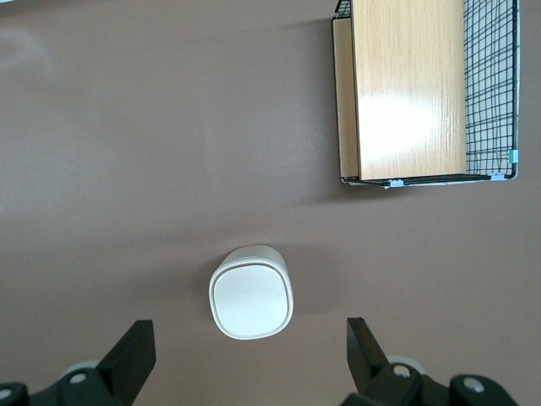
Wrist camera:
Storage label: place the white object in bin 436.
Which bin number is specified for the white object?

Bin 436

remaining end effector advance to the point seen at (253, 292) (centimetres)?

35.0 centimeters

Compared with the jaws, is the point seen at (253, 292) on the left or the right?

left

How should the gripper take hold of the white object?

The gripper should close gently on opposite sides of its body, keeping it upright.

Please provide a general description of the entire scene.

A white object with a smooth, lidded-looking top stands on a plain brownish surface. A black wire basket holding light wooden panels is at the upper right. Two dark gripper fingers enter from the bottom edge.

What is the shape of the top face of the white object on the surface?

Its top face is a square with generously rounded corners.

